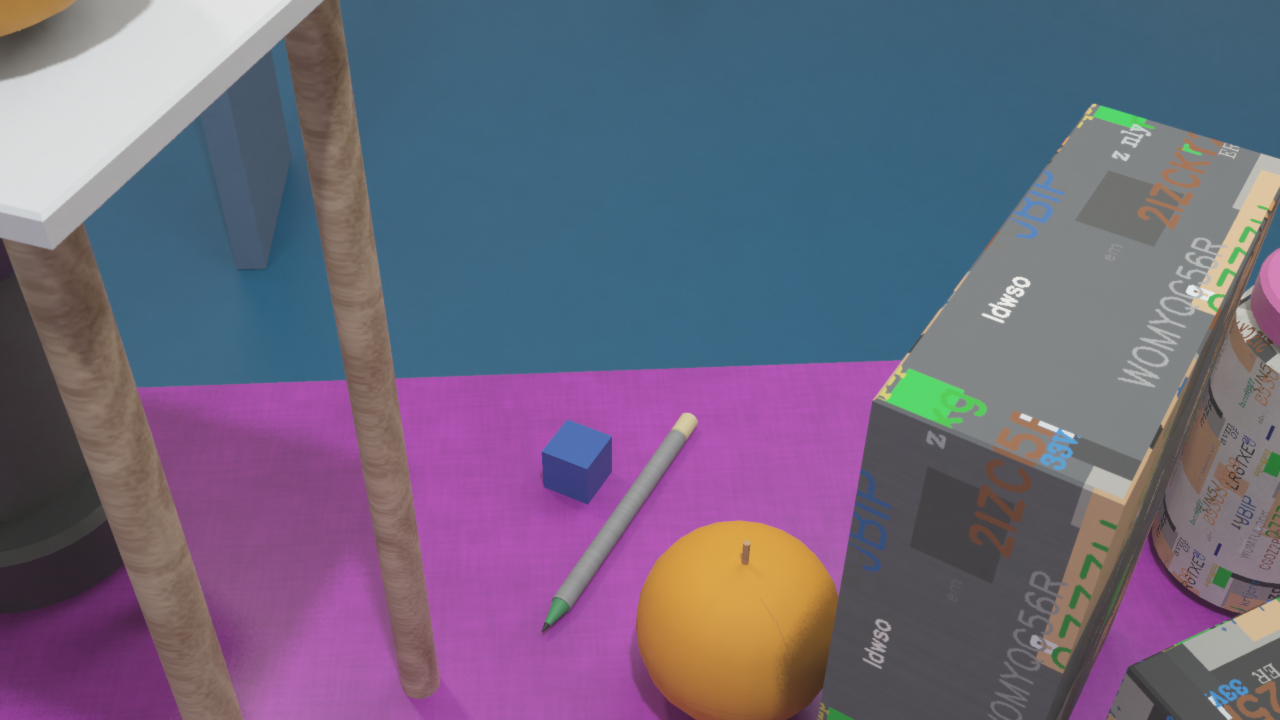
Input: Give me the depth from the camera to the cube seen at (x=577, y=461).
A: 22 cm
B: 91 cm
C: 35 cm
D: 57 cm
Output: D
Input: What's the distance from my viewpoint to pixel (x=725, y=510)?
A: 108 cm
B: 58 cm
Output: B
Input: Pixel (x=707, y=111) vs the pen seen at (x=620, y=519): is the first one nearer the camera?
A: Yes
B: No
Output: B
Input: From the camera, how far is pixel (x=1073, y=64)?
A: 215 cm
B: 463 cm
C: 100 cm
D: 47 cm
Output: A
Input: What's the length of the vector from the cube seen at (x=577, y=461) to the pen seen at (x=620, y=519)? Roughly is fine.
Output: 3 cm
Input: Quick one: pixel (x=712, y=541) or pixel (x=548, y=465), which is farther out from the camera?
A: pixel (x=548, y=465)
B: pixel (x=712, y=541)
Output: A
